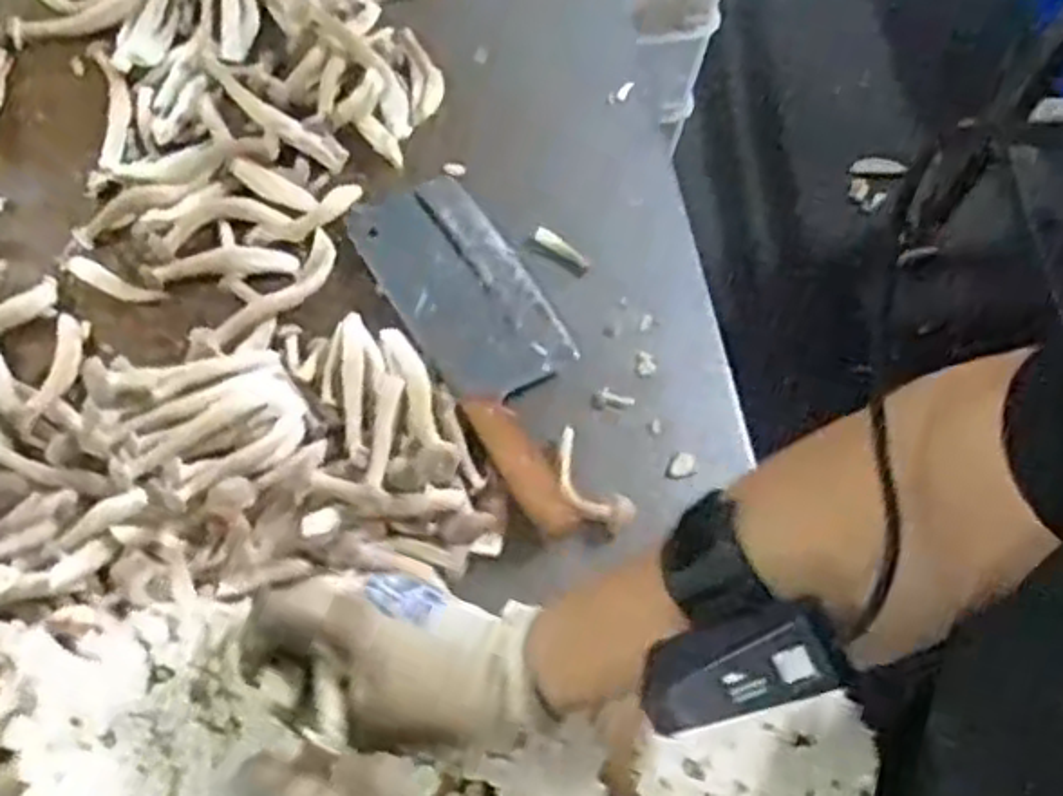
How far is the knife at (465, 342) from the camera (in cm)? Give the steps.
Opposite edges: (367, 201), (577, 528)
Real size across the line of sight: about 28.7 cm
Apparent size = sqrt((577 - 367)^2 + (528 - 201)^2) = 389 px
Focal length: about 1040 px
Distance from the camera = focal length * real size / apparent size = 1040 * 28.7 / 389 = 76.7 cm
